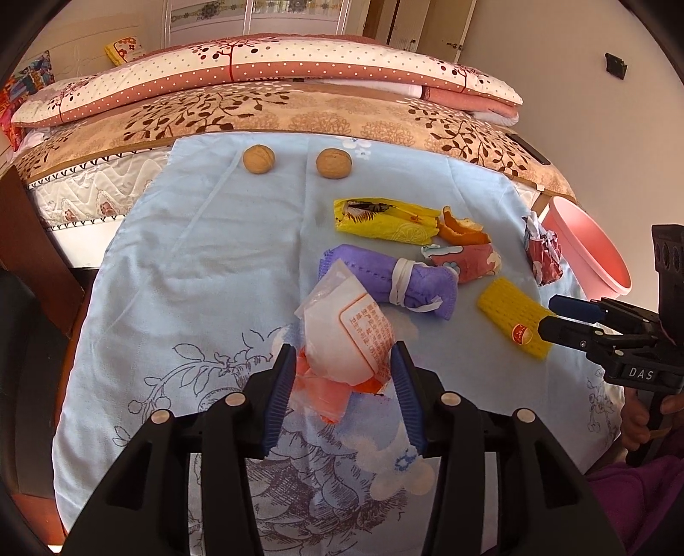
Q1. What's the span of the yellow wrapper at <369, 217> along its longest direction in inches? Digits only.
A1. 3.7

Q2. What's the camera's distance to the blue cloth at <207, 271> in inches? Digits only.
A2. 6.9

